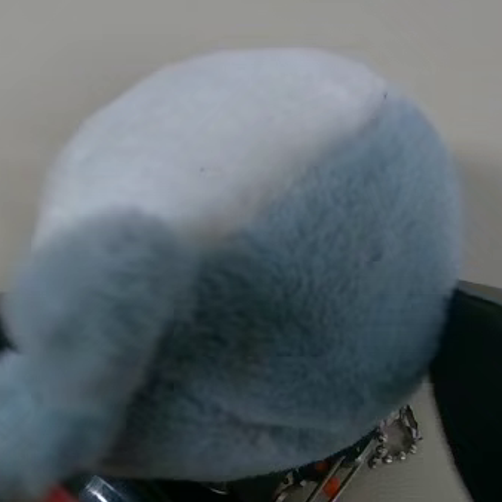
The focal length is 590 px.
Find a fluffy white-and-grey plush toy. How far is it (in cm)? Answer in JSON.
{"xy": [227, 297], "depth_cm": 7.0}
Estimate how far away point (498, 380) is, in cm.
7.5
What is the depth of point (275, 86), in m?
0.076
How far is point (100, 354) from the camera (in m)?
0.062
